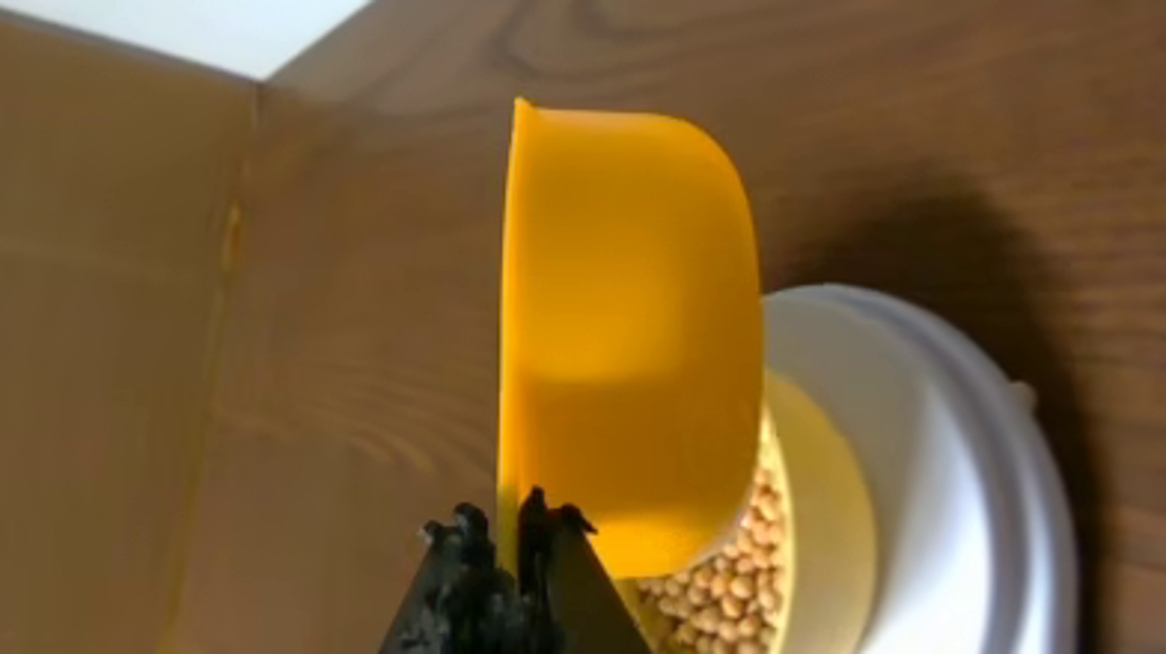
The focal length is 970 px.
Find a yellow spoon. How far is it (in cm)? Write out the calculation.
Location: (632, 286)
Endpoints: (625, 575), (639, 114)
Size in pixels = √((639 - 625)² + (575 - 114)²) = 461 px
True size ≈ 5.8 cm
Depth = focal length × true size / size in pixels = 970 × 5.8 / 461 = 12.2 cm
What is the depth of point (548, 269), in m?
0.112
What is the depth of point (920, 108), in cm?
31.0
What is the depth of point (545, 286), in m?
0.111
